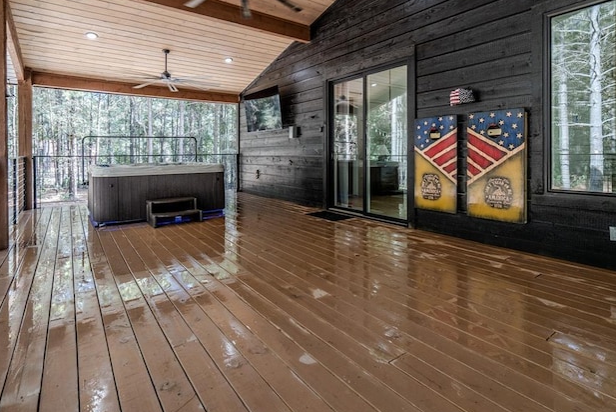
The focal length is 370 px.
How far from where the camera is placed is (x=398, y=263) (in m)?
3.03

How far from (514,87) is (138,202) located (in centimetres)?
454

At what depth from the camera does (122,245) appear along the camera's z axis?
3644mm

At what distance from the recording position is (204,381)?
4.66 feet

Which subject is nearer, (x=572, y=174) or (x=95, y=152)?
(x=572, y=174)

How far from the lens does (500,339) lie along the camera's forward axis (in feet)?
5.76

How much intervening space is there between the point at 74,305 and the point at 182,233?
205 cm

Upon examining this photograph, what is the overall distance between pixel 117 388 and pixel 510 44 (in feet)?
12.8

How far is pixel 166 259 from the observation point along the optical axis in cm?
314

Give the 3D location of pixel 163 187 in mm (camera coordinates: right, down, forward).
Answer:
(-2024, -259, 5120)

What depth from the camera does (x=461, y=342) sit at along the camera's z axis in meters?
1.73

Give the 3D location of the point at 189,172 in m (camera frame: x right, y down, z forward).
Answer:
(-1.72, -0.48, 5.30)

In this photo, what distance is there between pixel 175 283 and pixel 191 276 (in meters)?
0.16

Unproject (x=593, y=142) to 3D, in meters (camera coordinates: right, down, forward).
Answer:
(2.29, -0.51, 2.95)

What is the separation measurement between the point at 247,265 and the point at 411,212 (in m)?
2.31

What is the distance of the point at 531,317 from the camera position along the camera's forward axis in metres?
1.99

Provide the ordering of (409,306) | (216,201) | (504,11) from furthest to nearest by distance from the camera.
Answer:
(216,201) > (504,11) > (409,306)

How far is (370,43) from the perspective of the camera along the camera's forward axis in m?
4.89

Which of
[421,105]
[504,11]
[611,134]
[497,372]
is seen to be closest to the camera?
[497,372]

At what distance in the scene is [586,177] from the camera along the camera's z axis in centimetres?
298

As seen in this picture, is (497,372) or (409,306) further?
(409,306)

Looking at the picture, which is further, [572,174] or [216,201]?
[216,201]

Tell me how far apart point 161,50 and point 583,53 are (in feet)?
19.1
